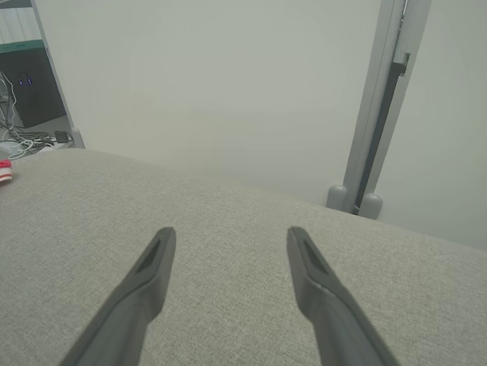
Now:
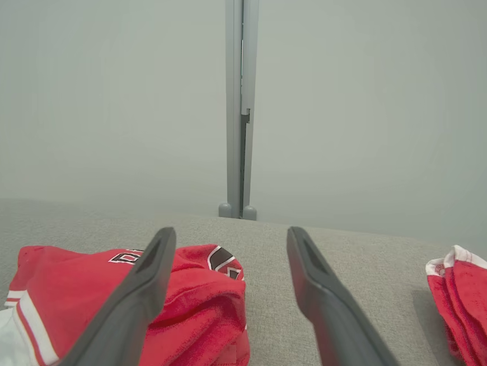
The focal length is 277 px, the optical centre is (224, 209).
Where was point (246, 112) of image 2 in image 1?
[403, 59]
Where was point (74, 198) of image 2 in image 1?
[165, 156]
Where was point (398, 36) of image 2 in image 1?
out of view
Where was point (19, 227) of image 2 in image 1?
[94, 191]
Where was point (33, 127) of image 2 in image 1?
[132, 74]
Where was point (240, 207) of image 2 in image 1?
[359, 193]
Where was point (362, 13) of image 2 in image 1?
out of view
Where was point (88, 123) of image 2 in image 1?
[187, 70]
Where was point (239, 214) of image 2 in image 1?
[356, 202]
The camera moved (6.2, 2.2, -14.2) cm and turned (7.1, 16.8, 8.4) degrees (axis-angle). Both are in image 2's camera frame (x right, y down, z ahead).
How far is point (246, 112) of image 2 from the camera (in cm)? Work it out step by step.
In image 1: (403, 59)
Lens distortion: too large to triangulate
Depth by eye: about 68.8 cm
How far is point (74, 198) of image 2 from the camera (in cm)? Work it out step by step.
In image 1: (165, 156)
Lens distortion: small
Without the rotation = (165, 156) rotated by (-7.1, -16.8, -8.4) degrees = (68, 203)
Disparity in x = 68 - 74 = -6 px, too small to triangulate
Depth by eye: about 94.1 cm
